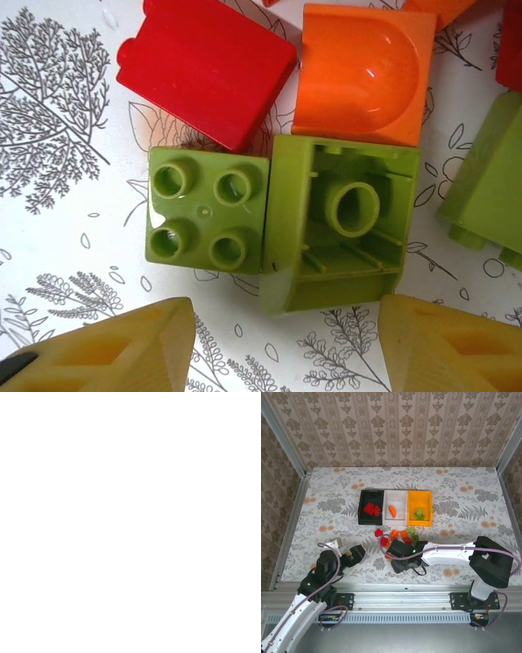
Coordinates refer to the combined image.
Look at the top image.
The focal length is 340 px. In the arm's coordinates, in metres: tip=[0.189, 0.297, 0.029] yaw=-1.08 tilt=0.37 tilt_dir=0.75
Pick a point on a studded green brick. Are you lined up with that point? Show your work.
Studded green brick: at (209, 210)
Going straight down, the gripper lands at: (287, 311)
Gap right in the picture ≈ -0.020 m
Gap up in the picture ≈ 0.029 m
Picture right, in the arm's axes = (cos(yaw), sin(yaw)) = (cos(-1.08), sin(-1.08)) = (0.471, -0.882)
Picture up, in the arm's axes = (-sin(yaw), cos(yaw)) = (0.882, 0.471)
Move = gap right × picture right + gap up × picture up = -0.020 × (0.471, -0.882) + 0.029 × (0.882, 0.471) = (0.016, 0.031) m
New position = tip + move = (0.189, 0.297) + (0.016, 0.031) = (0.205, 0.328) m
Distance to move = √(0.016² + 0.031²) = 0.035 m
Lined up (within 0.02 m)? 0.035 ≥ 0.02, so no
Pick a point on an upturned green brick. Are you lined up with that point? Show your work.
Upturned green brick: at (337, 224)
Going straight down, the gripper lands at: (287, 311)
Gap right in the picture ≈ 0.014 m
Gap up in the picture ≈ 0.026 m
Picture right, in the arm's axes = (cos(yaw), sin(yaw)) = (cos(-1.08), sin(-1.08)) = (0.471, -0.882)
Picture up, in the arm's axes = (-sin(yaw), cos(yaw)) = (0.882, 0.471)
Move = gap right × picture right + gap up × picture up = 0.014 × (0.471, -0.882) + 0.026 × (0.882, 0.471) = (0.030, 0.000) m
New position = tip + move = (0.189, 0.297) + (0.030, 0.000) = (0.219, 0.297) m
Distance to move = √(0.030² + 0.000²) = 0.030 m
Lined up (within 0.02 m)? 0.030 ≥ 0.02, so no
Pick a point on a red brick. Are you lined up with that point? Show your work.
Red brick: at (206, 59)
Going straight down, the gripper lands at: (287, 311)
Gap right in the picture ≈ -0.020 m
Gap up in the picture ≈ 0.067 m
Picture right, in the arm's axes = (cos(yaw), sin(yaw)) = (cos(-1.08), sin(-1.08)) = (0.471, -0.882)
Picture up, in the arm's axes = (-sin(yaw), cos(yaw)) = (0.882, 0.471)
Move = gap right × picture right + gap up × picture up = -0.020 × (0.471, -0.882) + 0.067 × (0.882, 0.471) = (0.050, 0.049) m
New position = tip + move = (0.189, 0.297) + (0.050, 0.049) = (0.239, 0.346) m
Distance to move = √(0.050² + 0.049²) = 0.070 m
Lined up (within 0.02 m)? 0.070 ≥ 0.02, so no
